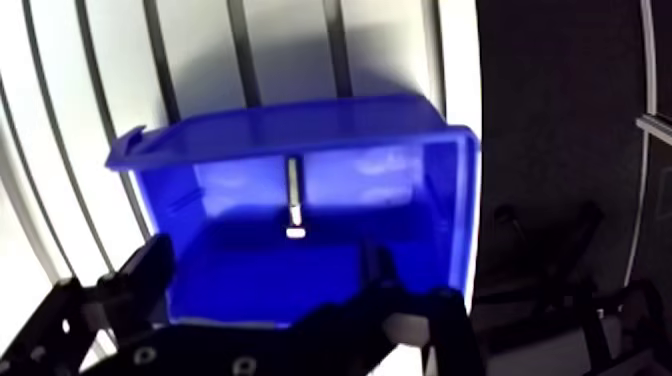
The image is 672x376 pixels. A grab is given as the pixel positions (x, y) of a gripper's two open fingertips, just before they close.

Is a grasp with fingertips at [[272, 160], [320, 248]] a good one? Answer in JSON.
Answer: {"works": false, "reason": "slips"}

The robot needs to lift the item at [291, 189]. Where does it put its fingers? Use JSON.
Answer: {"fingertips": [[249, 199], [347, 207]]}

